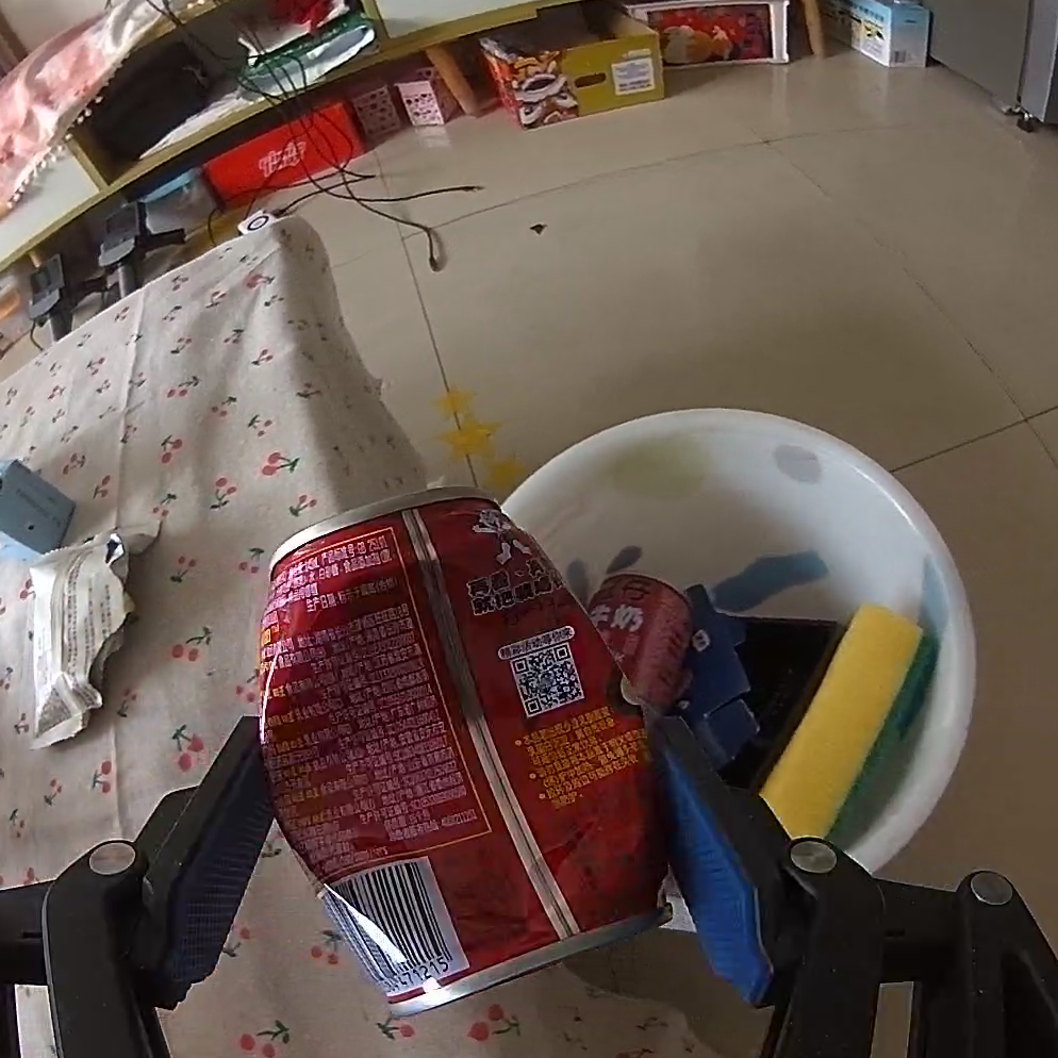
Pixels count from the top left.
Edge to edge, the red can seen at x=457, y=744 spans 59mm.
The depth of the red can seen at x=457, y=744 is 95mm.
